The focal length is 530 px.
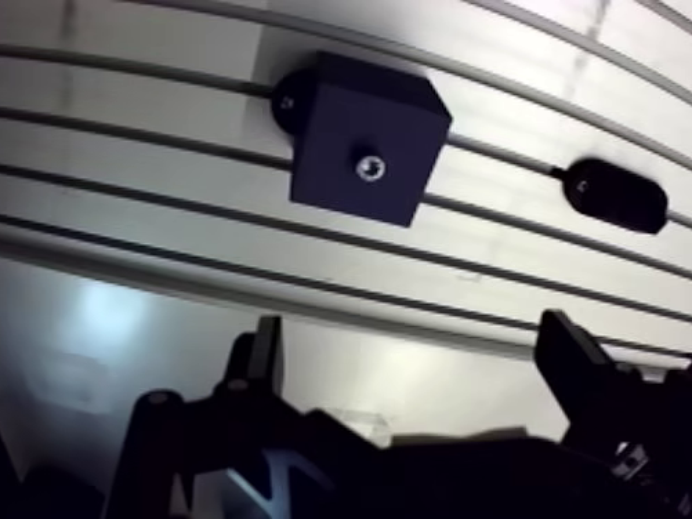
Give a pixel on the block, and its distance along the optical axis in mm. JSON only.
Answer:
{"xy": [337, 118], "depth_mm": 275}

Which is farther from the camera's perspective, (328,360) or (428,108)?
(328,360)

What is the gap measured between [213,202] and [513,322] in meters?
0.289

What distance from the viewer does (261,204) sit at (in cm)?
38.6

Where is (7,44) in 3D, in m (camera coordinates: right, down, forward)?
(-0.237, -0.154, 0.296)

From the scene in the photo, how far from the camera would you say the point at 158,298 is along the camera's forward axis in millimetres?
419

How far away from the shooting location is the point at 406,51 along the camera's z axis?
1.075 ft

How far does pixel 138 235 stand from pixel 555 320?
1.094ft

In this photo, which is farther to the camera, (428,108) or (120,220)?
(120,220)

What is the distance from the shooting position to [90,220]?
0.386 meters

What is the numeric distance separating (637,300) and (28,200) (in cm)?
55.2

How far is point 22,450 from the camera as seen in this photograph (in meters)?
0.572

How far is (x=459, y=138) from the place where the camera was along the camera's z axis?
1.203 ft

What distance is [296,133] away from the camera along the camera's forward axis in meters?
0.341

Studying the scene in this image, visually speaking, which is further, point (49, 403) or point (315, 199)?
point (49, 403)

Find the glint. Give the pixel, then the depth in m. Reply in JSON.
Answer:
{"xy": [369, 167], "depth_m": 0.290}

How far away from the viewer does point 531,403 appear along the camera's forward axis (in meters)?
0.526

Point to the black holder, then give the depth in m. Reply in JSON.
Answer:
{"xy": [615, 195], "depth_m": 0.361}

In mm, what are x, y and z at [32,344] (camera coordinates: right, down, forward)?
(-308, 84, 452)

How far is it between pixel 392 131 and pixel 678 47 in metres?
0.240
